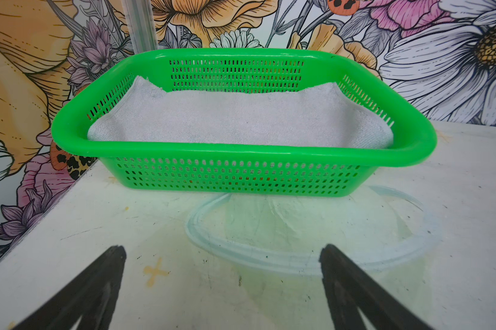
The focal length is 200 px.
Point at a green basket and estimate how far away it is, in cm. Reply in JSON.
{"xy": [241, 153], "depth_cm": 16.5}
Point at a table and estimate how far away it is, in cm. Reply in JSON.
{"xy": [66, 250], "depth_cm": 20.5}
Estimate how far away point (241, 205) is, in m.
0.242
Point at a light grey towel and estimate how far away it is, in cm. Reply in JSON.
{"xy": [237, 119], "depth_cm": 30.5}
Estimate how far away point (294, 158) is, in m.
0.164
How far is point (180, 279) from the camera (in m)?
0.185
